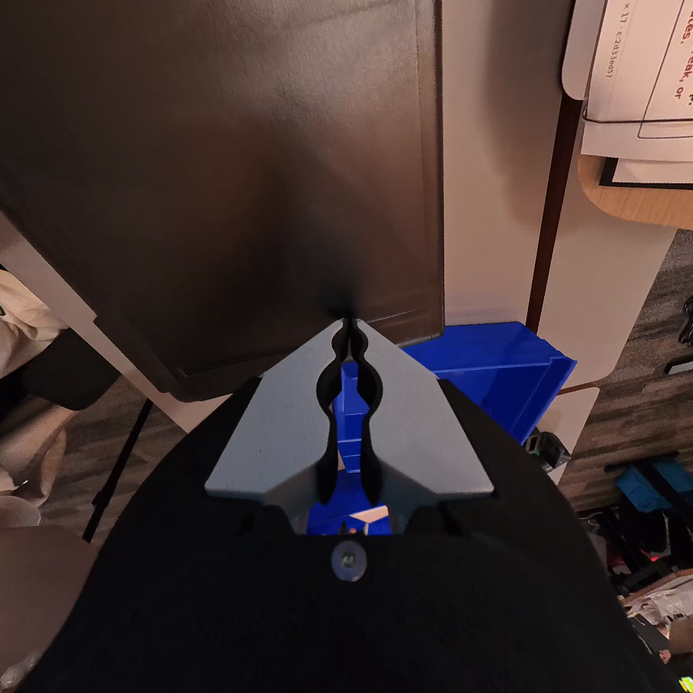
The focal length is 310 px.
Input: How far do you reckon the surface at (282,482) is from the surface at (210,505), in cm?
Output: 1.4 centimeters
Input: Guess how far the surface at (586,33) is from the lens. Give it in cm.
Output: 25.3 centimeters
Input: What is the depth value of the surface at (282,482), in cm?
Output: 6.5 centimeters
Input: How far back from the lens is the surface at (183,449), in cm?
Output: 7.2 centimeters
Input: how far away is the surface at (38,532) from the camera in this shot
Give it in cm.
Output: 33.7 centimeters
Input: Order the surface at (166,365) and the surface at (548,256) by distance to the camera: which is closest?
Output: The surface at (166,365)
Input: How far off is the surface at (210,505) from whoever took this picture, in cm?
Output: 6.1 centimeters
